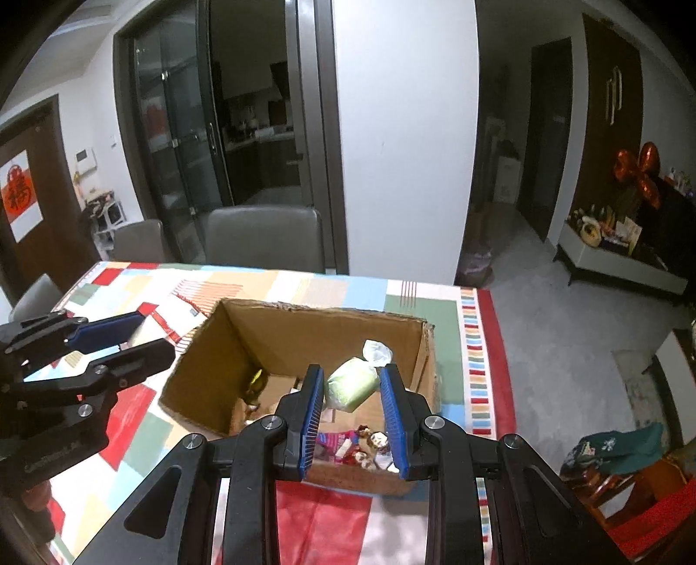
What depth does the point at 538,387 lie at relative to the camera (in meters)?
1.046

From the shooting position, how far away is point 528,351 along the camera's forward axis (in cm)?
121.1

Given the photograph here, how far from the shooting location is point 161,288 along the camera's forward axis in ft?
1.871

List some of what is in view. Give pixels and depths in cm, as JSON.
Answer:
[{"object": "grey chair", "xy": [265, 235], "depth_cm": 63.1}, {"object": "pale green wrapped snack", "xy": [349, 385], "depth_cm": 11.7}]

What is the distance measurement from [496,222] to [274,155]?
2.715 m

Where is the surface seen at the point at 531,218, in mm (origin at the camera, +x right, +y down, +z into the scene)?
(1983, -898, 2392)

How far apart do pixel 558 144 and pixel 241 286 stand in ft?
9.032

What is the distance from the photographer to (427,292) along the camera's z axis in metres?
0.508

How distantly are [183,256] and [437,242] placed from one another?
1.861 meters

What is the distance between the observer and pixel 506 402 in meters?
0.314

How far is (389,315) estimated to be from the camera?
0.254m

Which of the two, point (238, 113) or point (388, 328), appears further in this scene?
point (238, 113)

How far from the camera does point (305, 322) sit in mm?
279

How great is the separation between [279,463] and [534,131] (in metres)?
3.403

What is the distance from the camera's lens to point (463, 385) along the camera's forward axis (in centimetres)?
35.0

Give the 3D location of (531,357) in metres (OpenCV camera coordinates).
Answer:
(0.964, 0.312, 1.184)

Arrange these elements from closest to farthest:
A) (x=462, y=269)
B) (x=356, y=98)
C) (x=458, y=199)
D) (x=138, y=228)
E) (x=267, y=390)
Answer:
(x=267, y=390) → (x=138, y=228) → (x=356, y=98) → (x=458, y=199) → (x=462, y=269)

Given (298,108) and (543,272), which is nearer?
(298,108)
